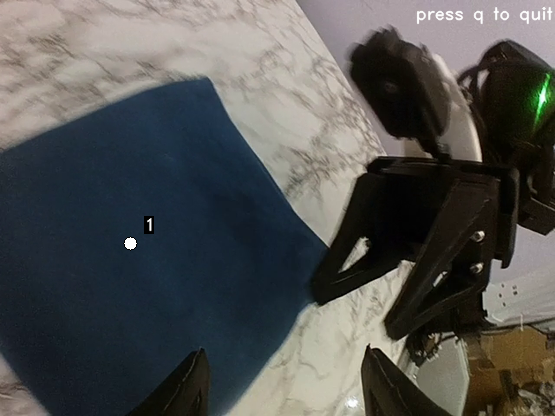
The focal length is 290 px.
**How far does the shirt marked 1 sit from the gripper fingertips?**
149 mm.

